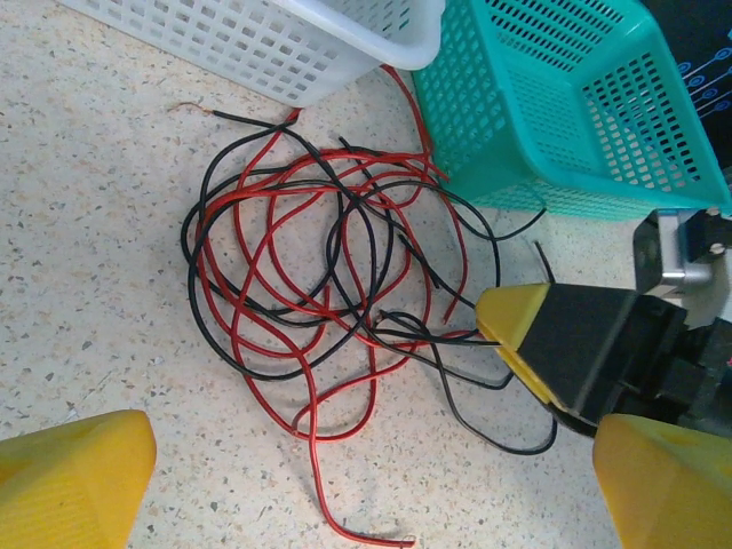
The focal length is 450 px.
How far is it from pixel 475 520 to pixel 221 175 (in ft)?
0.898

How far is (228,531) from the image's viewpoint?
21.2cm

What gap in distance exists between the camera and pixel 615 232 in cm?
52.2

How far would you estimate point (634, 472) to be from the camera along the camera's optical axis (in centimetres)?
8.1

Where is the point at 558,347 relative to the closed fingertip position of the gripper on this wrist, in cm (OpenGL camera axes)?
(8.4, 0.2, -10.2)

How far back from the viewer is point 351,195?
0.296m

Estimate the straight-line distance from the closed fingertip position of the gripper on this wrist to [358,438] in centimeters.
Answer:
18.2

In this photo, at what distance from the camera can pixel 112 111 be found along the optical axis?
0.244m

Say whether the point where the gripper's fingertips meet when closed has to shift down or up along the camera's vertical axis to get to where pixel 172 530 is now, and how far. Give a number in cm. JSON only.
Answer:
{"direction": "down", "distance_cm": 8.2}

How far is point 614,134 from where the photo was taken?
20.87 inches

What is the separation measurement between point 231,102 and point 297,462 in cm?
22.5

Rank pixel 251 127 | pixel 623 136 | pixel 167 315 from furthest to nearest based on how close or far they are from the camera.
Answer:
pixel 623 136 → pixel 251 127 → pixel 167 315

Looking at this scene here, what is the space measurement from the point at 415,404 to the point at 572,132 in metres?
0.413

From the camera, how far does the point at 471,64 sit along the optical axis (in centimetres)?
30.7

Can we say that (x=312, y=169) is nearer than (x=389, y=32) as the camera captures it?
No

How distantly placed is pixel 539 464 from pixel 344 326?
0.646 ft

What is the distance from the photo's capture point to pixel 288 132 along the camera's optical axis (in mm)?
286

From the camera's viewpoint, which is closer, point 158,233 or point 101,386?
point 101,386

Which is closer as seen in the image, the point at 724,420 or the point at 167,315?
the point at 724,420

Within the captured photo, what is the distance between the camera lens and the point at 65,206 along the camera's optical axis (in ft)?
0.713

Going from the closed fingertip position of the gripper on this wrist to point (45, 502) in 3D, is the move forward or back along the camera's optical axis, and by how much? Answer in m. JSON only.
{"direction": "back", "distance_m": 0.028}

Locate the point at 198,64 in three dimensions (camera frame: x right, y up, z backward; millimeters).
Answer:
(-104, 129, -273)

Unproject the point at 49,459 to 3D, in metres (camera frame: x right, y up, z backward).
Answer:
(-0.050, -0.030, -0.070)

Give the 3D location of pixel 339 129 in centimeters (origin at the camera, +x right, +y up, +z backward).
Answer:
(-2.0, 10.7, -33.2)

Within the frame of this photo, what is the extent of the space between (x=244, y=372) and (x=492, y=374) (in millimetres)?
197

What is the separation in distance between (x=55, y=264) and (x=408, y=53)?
201 millimetres

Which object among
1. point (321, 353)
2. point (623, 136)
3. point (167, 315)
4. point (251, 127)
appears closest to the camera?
point (167, 315)
